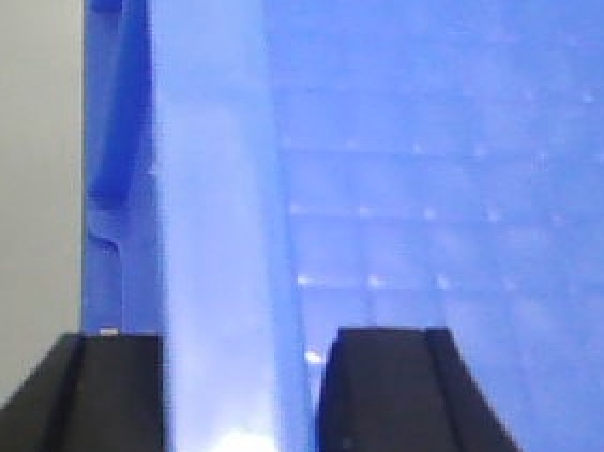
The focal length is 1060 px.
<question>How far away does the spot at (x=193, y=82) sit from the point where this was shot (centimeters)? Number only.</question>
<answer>10.5</answer>
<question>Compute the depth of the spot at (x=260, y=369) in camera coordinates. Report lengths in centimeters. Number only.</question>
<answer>10.9</answer>
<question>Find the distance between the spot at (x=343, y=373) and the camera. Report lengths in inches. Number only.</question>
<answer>4.2</answer>
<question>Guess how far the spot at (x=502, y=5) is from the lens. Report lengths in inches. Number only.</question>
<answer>14.2</answer>
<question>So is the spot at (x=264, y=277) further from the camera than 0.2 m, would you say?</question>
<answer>no</answer>
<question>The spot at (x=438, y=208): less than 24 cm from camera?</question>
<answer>no</answer>
